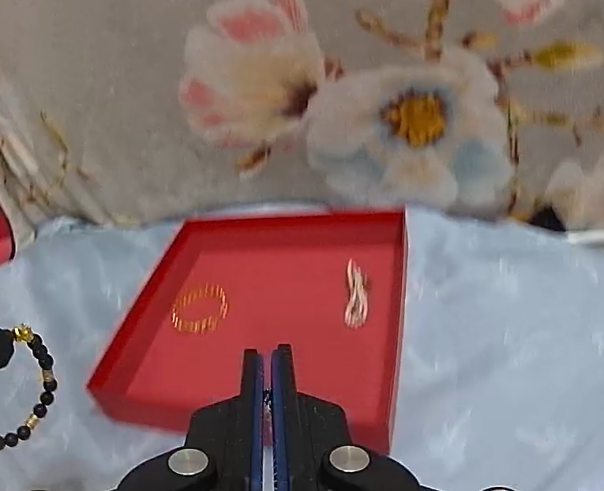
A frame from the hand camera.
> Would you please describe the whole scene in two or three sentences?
A shallow red tray sits on a pale blue cloth, holding a gold-coloured ring-shaped item that looks like a bracelet and a small looped bundle of pale cord. Part of a black beaded strand with gold-coloured accents is visible at the left edge, and fabric with a large floral print is behind the tray. The dark jaws of a gripper reach in from the bottom of the picture.
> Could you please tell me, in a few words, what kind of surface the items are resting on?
A pale blue cloth
> The point at 47,299 further away than the red tray located at 140,401?
Yes.
> What depth would a depth sensor at the camera report for the point at 451,75 in centimeters?
43.9
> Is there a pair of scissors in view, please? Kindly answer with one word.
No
